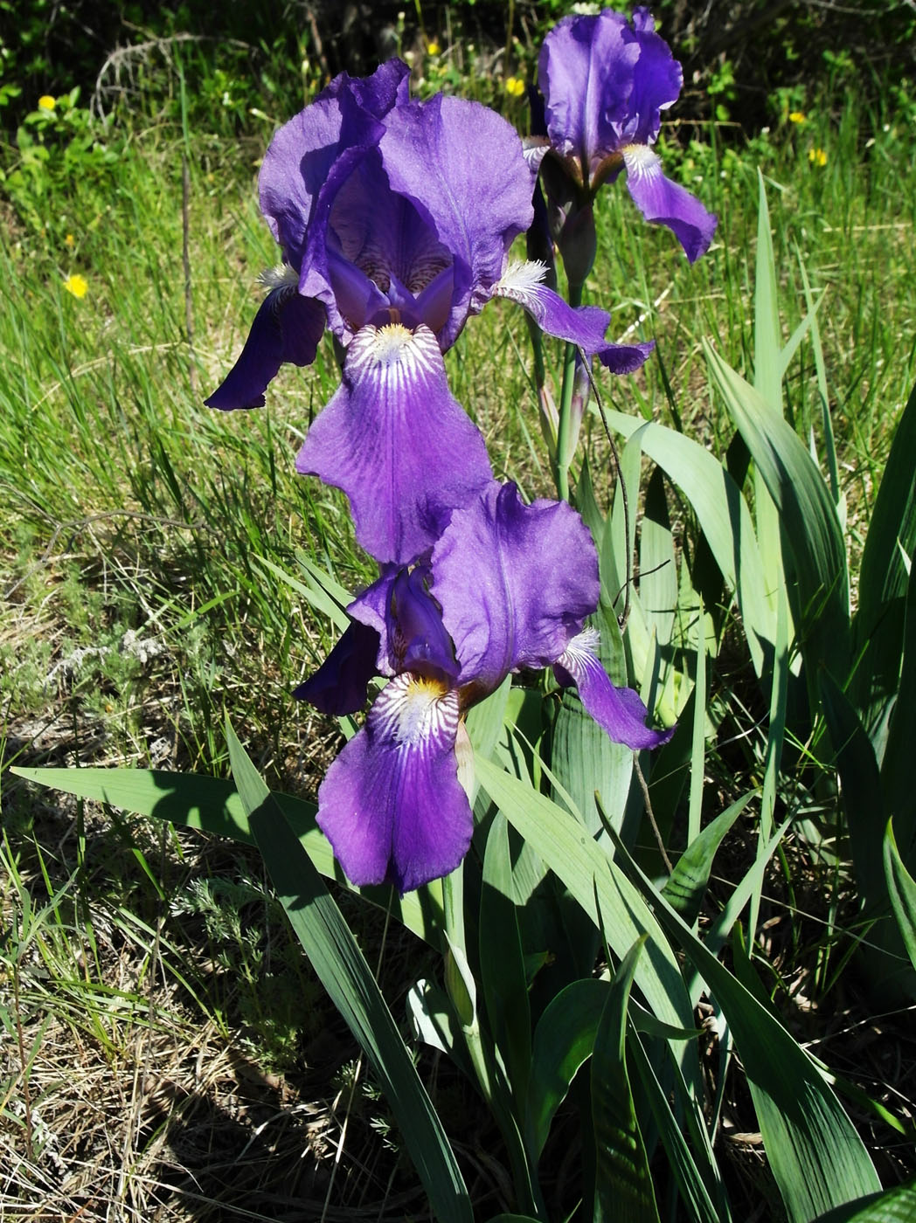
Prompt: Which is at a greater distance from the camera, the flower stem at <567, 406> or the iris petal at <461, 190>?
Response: The flower stem.

